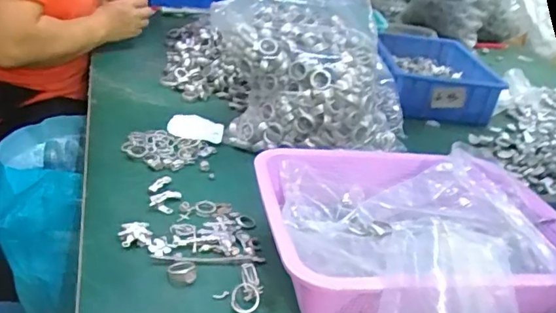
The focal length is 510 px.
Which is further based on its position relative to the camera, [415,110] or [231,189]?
[415,110]

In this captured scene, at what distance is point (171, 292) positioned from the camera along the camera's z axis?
45.6 centimetres

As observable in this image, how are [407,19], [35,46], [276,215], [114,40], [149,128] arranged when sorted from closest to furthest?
[276,215]
[149,128]
[35,46]
[114,40]
[407,19]

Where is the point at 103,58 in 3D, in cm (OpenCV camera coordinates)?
(-33.2, -18.6, 96.8)

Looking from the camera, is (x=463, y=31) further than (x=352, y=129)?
Yes

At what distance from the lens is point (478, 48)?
4.536ft

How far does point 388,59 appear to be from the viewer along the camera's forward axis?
1.026 metres

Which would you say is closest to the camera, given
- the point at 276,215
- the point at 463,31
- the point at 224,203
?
the point at 276,215

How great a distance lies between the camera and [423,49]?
113.5 centimetres

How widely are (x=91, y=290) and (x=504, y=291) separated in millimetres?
345

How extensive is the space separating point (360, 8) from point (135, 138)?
0.358 meters

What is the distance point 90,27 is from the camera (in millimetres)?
929

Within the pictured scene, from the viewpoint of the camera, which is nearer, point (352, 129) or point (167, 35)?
point (352, 129)

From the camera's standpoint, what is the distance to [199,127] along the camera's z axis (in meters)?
0.752

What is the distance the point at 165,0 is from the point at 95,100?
66.2cm

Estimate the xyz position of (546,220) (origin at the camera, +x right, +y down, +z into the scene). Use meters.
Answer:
(0.273, 0.065, 0.515)

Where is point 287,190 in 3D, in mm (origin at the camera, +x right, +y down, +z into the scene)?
(10, 37, 549)

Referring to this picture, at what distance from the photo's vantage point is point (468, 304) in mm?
358

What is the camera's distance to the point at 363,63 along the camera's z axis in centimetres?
67.2

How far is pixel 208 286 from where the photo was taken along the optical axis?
46.5cm

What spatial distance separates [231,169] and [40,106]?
51.8 centimetres

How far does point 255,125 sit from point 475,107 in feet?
1.476

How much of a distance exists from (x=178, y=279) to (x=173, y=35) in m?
0.778
